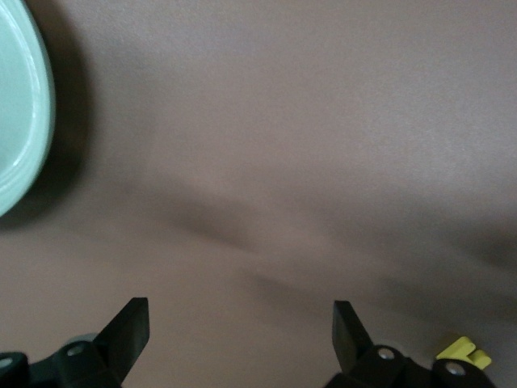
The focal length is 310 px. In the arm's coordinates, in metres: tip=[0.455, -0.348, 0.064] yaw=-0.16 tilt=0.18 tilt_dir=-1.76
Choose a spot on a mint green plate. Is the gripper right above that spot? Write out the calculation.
Mint green plate: at (20, 121)
Spot straight below the gripper: (247, 255)
Offset right in the picture ≈ -0.144 m
Offset up in the picture ≈ 0.101 m
Picture right, in the arm's axes = (cos(yaw), sin(yaw)) = (cos(-0.16), sin(-0.16)) = (0.987, -0.159)
Picture up, in the arm's axes = (-sin(yaw), cos(yaw)) = (0.159, 0.987)
Move = offset right · picture right + offset up · picture up = -0.144 · (0.987, -0.159) + 0.101 · (0.159, 0.987) = (-0.126, 0.123) m
New position = tip + move = (0.455, -0.348) + (-0.126, 0.123) = (0.329, -0.225) m
Distance to move = √((-0.126)² + 0.123²) = 0.176 m
Lined up (within 0.02 m)? 0.176 ≥ 0.02, so no
